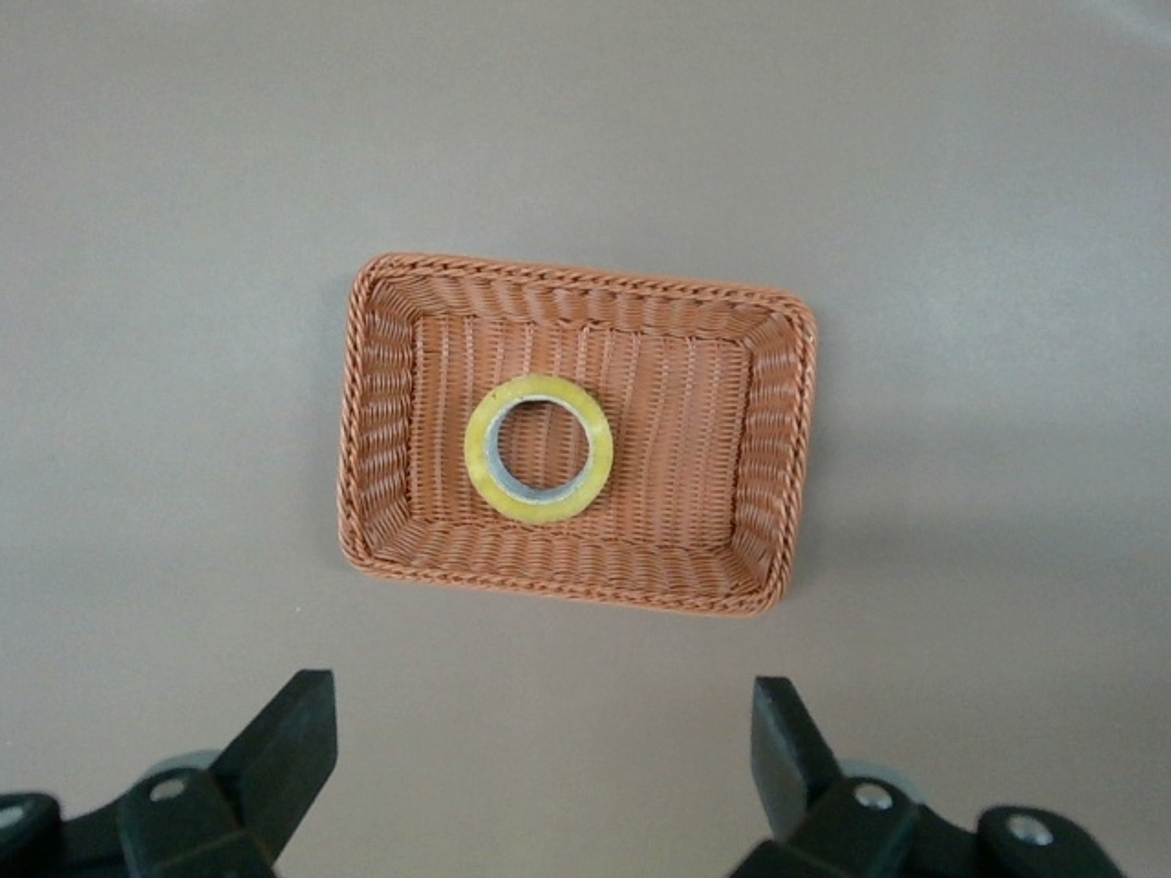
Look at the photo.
For the brown basket located at x=376, y=441 to end up horizontally centred in the image, which way sideways does it need to move?
Answer:
Right.
Is the tape too wide to go between the gripper's fingers at their full opening of 30 centimeters?
Answer:
No.
